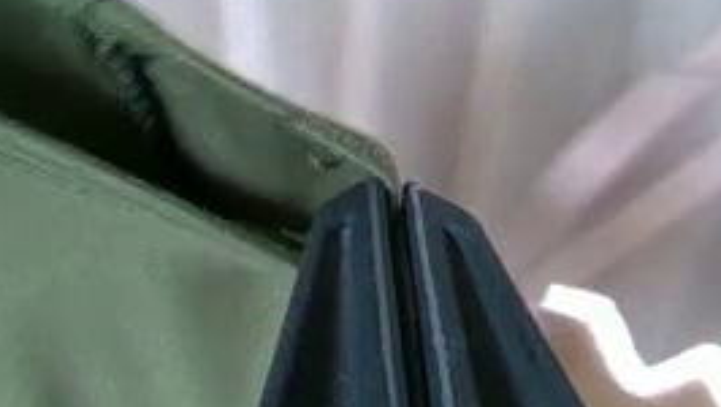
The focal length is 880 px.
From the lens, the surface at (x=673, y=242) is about 96.7 centimetres away.
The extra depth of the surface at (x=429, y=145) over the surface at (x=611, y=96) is 18.3 centimetres.
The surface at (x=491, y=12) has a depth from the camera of 82.3 centimetres.
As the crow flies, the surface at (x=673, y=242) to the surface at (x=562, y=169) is 14.8 centimetres.
